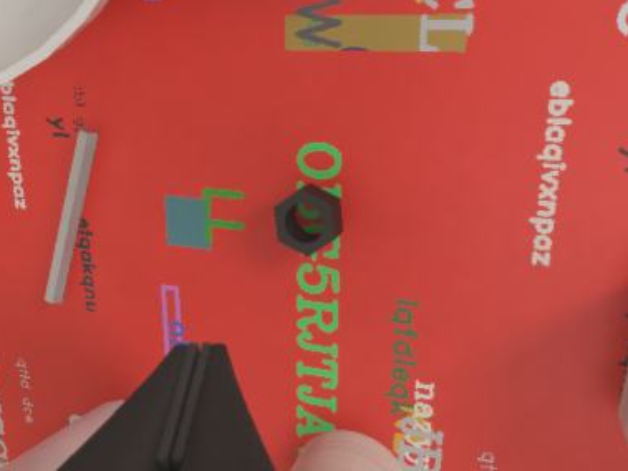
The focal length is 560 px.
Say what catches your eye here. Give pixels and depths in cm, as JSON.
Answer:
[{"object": "nut", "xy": [292, 226], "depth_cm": 18.2}]

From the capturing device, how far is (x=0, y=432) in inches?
10.37

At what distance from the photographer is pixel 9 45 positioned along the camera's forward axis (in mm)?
172

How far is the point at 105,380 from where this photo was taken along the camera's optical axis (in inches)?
9.22

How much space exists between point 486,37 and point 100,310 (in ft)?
0.570

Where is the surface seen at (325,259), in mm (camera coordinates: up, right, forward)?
(-8, 4, 187)

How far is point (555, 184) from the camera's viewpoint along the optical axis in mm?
156

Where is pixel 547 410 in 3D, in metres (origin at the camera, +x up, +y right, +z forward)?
(-0.055, 0.074, 0.176)

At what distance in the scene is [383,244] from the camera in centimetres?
17.9

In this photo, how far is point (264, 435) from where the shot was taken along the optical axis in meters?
0.215

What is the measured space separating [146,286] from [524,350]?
0.136 meters

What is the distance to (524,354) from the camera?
0.569 ft

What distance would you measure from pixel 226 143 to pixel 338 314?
69mm

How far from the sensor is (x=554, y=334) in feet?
0.553
